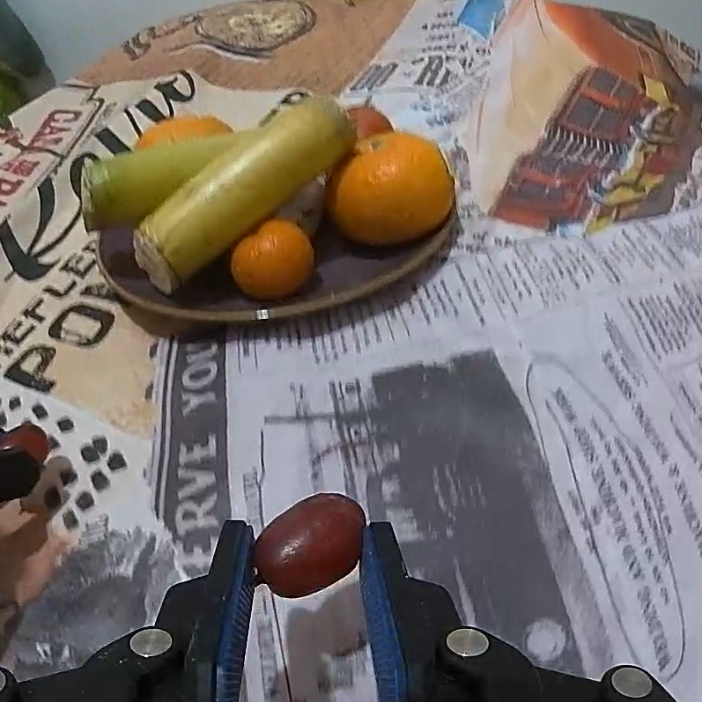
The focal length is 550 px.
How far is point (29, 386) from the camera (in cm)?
24.4
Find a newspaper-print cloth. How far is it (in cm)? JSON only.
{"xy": [598, 423], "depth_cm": 18.4}
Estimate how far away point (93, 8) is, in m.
1.123
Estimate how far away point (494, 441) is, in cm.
18.8
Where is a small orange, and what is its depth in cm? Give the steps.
Pixel: (270, 263)
Edge pixels: (239, 288), (306, 236)
Span in the image = √((306 - 239)² + (288 - 236)²) = 85 px
Physical span ≈ 3.7 cm
Depth = focal length × physical span / span in the image = 550 × 3.7 / 85 = 23.9 cm
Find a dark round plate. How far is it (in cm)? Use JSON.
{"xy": [207, 303], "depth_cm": 24.4}
